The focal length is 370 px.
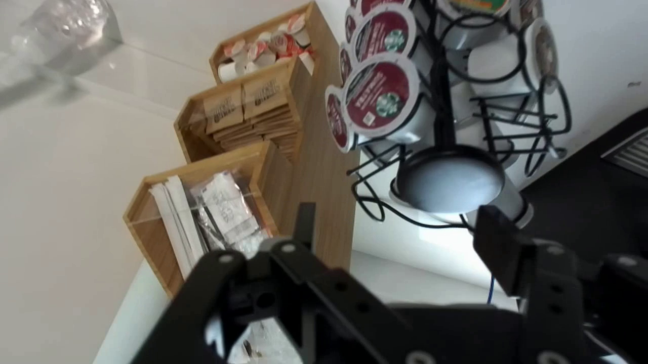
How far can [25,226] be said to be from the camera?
42.7 centimetres

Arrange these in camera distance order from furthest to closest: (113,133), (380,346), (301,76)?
(113,133) > (301,76) > (380,346)

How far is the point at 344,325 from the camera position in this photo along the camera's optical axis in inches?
3.20

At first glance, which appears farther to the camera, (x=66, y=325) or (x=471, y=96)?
(x=66, y=325)

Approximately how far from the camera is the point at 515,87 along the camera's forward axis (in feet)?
0.790

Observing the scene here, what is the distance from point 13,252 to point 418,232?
75.2 centimetres

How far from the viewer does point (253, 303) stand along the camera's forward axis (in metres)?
0.114

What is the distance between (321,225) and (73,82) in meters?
0.423

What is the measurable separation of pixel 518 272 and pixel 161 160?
0.513 m

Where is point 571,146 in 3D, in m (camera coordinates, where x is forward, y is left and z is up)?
(0.632, -0.417, 0.063)

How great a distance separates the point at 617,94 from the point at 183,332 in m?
0.671

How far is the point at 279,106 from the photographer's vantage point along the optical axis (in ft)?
1.359

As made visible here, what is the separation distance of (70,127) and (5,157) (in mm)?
79

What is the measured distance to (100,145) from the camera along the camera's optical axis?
1.660 ft

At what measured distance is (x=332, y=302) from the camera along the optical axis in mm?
87

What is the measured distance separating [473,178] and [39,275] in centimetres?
45.8

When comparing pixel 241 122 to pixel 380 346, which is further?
pixel 241 122

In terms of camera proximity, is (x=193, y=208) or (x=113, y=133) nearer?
(x=193, y=208)

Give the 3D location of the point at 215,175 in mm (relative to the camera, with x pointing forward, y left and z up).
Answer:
(356, 107, 7)

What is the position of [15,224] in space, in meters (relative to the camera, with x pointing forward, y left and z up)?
(0.424, 0.355, -0.047)

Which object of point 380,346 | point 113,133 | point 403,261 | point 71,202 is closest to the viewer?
point 380,346

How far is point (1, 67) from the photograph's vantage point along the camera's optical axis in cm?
44.7

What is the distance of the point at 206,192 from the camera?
364 mm
